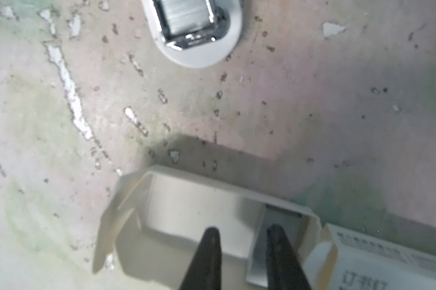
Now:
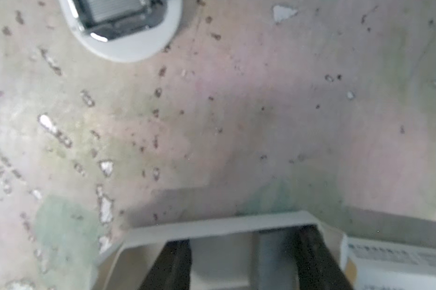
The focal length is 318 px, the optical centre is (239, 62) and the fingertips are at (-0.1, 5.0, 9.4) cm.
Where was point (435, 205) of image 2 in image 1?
out of view
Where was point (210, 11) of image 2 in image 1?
[266, 26]
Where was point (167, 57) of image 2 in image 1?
[228, 65]
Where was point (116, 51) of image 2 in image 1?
[187, 58]
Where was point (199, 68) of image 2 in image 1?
[255, 76]
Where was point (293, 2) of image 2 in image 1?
[342, 19]
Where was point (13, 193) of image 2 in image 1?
[102, 169]
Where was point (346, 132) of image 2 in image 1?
[391, 143]
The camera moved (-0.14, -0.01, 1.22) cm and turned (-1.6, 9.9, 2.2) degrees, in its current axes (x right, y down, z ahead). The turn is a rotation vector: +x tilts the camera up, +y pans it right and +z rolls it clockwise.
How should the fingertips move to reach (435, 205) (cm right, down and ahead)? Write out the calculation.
Match in image 1: out of view, so can't triangulate
Depth ~ 10.6 cm
Right of the camera ~ 6.5 cm
Down from the camera ~ 4.5 cm
From the fingertips = (right, down, depth) - fingertips = (6.5, 4.5, 10.6) - (-0.1, 5.0, 9.4) = (6.6, -0.5, 1.2) cm
Between the fingers? no
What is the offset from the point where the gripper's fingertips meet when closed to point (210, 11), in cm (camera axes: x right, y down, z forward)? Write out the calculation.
Match in image 1: (266, 26)
Lens distortion: small
With the camera's turn undone = (266, 26) rotated by (1.6, -9.9, -2.2) degrees = (209, 17)
Disparity in y = 17 - 11 = 6 px, too small to triangulate
Depth ~ 8.6 cm
Right of the camera = (x - centre x) * depth / focal length = (210 - 239) * 8.6 / 318 = -0.8 cm
Down from the camera = (y - centre y) * depth / focal length = (11 - 62) * 8.6 / 318 = -1.4 cm
From the fingertips = (right, down, depth) - fingertips = (-0.8, -1.4, 8.6) - (-0.1, 5.0, 9.4) = (-0.7, -6.4, -0.8) cm
Between the fingers? no
